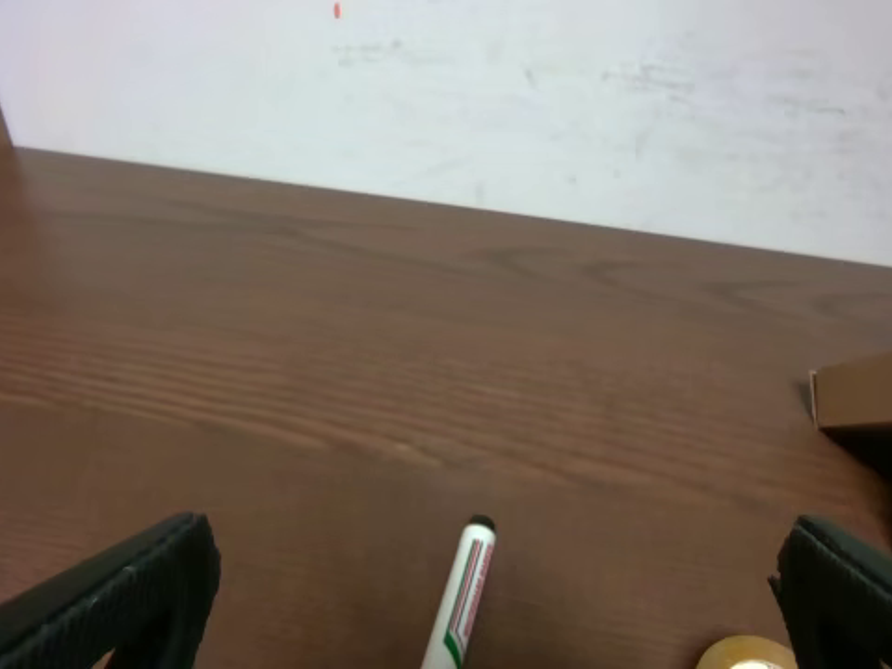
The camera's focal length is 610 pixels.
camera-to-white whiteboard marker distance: 0.269 m
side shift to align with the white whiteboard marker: left by 0.006 m
